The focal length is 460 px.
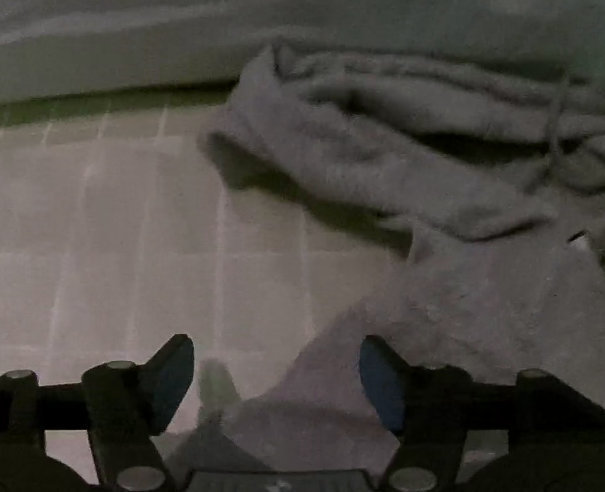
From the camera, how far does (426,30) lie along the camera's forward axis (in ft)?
0.912

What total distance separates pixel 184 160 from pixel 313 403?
0.496 ft

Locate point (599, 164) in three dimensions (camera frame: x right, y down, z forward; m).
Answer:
(0.177, -0.047, 0.232)

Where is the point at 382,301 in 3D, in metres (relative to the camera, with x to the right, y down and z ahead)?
(0.030, 0.021, 0.172)

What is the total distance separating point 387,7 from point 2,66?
259 millimetres

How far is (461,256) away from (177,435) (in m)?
0.132

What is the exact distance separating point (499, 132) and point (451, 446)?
0.211 metres

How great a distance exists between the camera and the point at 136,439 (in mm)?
71

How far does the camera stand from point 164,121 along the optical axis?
26.1 centimetres

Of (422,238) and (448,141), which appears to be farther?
(448,141)

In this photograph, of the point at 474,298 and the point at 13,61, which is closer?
the point at 474,298

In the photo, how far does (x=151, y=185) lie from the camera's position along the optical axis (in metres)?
0.229

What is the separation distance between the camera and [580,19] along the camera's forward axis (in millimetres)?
274

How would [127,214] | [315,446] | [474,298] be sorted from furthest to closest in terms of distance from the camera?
[127,214]
[474,298]
[315,446]

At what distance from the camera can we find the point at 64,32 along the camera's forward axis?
0.239 metres

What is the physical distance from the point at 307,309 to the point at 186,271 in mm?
56

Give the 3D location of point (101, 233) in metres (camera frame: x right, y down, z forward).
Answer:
(-0.097, -0.005, 0.210)

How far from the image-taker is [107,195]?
0.225 m

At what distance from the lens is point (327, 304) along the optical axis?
0.191m

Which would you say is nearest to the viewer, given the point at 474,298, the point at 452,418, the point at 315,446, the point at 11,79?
the point at 452,418

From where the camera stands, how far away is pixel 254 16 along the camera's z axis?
259 mm

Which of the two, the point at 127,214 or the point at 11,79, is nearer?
the point at 127,214

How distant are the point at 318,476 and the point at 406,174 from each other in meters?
0.156
